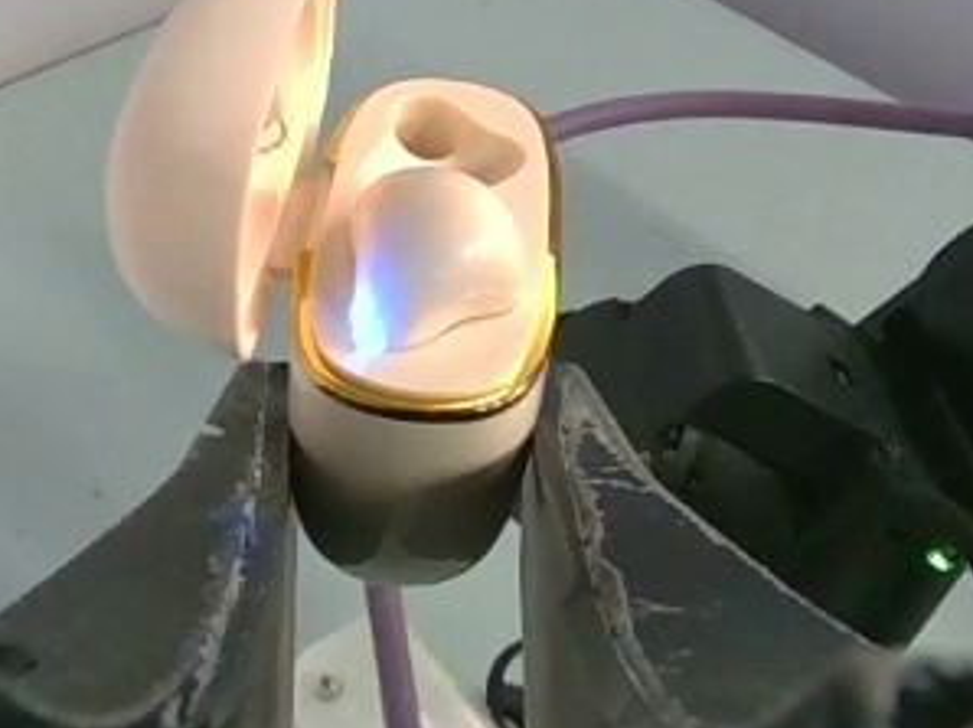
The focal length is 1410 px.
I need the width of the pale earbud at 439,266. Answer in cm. Approximately 1.5 centimetres.
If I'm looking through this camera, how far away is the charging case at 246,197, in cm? Approximately 11.2 centimetres.
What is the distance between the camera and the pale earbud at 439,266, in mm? Approximately 118 millimetres.
